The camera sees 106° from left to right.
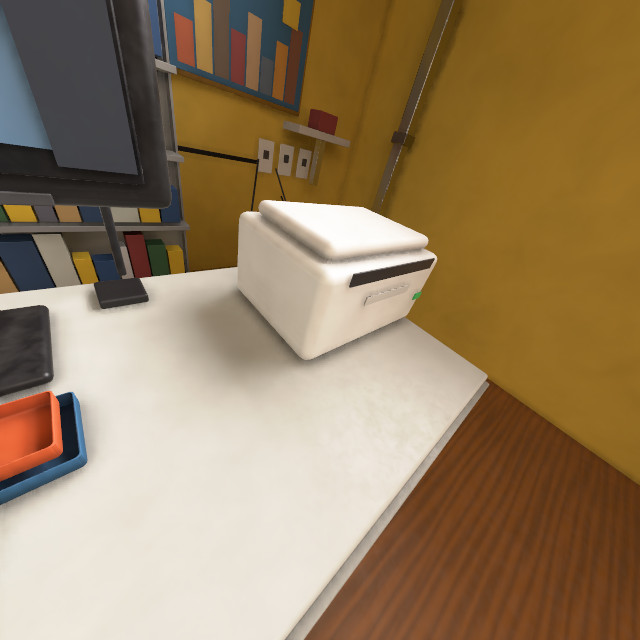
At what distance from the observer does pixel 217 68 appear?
1473 mm

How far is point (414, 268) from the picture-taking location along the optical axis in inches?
30.94

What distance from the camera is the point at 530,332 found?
178.4cm

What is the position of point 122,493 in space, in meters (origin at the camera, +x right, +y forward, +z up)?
(-0.328, 0.398, -0.288)

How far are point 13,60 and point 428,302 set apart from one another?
96.98 inches

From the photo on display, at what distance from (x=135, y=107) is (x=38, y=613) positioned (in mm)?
715

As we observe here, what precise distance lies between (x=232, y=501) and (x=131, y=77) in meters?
0.711

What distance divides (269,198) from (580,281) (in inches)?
95.23

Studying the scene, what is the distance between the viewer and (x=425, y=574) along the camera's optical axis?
972 millimetres

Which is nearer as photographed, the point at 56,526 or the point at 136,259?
the point at 56,526

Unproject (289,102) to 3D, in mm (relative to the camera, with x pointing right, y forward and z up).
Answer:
(-232, 1827, 1656)

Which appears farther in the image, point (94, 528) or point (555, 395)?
point (555, 395)

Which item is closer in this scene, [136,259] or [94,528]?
[94,528]

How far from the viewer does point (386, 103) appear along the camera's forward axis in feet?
7.019

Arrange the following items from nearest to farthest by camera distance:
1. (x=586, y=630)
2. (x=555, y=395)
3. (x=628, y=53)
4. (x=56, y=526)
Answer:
(x=56, y=526)
(x=586, y=630)
(x=628, y=53)
(x=555, y=395)

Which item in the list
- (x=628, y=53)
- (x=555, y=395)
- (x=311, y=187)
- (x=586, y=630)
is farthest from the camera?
(x=311, y=187)

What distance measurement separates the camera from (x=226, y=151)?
5.941 feet

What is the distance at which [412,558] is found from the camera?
100.2cm

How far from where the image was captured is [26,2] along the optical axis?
0.920 ft

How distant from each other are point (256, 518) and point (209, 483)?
10.4 cm

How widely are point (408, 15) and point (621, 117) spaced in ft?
5.514

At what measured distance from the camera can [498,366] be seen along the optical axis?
6.549 ft

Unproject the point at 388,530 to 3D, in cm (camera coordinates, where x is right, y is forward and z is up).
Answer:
(30.2, 105.9, -92.8)
